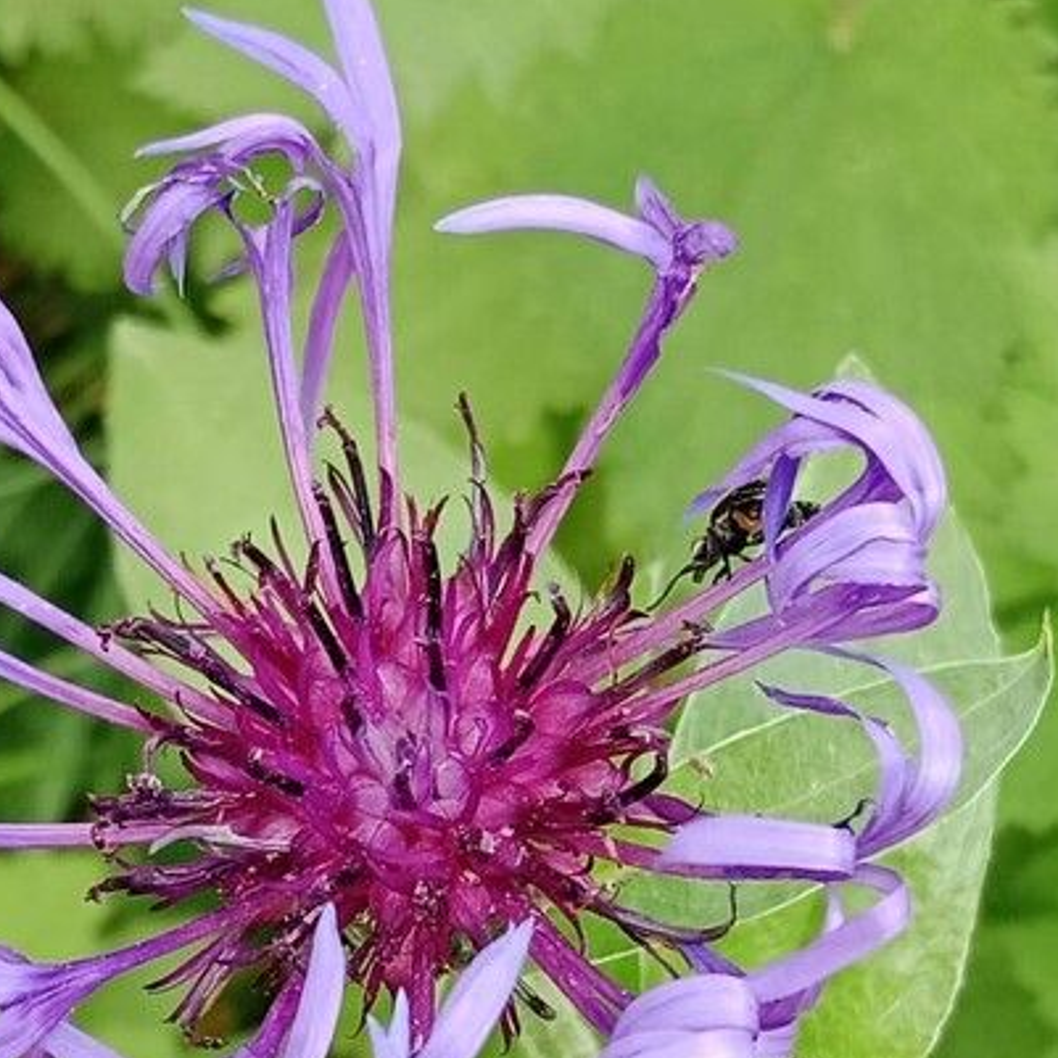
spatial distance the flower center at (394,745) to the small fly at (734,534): 20 mm
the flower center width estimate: 30 mm
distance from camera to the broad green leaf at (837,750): 160 mm
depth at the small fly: 162 mm
